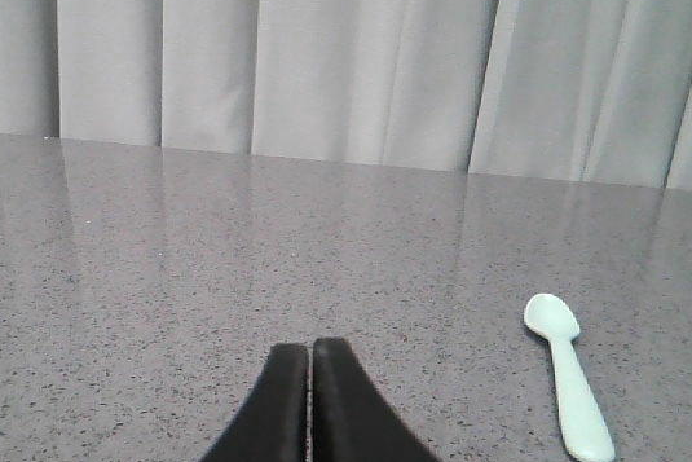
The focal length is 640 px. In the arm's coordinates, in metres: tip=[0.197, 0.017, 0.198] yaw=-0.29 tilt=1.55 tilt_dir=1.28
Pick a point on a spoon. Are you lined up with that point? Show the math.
Spoon: pixel (586, 438)
Spot straight below the gripper: below the picture
Offset right in the picture ≈ 0.137 m
Offset up in the picture ≈ 0.140 m
Picture right, in the arm's axes = (cos(yaw), sin(yaw)) = (cos(-0.29), sin(-0.29)) = (0.958, -0.286)
Picture up, in the arm's axes = (-sin(yaw), cos(yaw)) = (0.286, 0.958)
Move = offset right · picture right + offset up · picture up = 0.137 · (0.958, -0.286) + 0.140 · (0.286, 0.958) = (0.171, 0.095) m
Target = tip + move = (0.197, 0.017) + (0.171, 0.095) = (0.368, 0.112) m
Length of the move = √(0.171² + 0.095²) = 0.196 m
Lined up (within 0.02 m)? 0.196 ≥ 0.02, so no
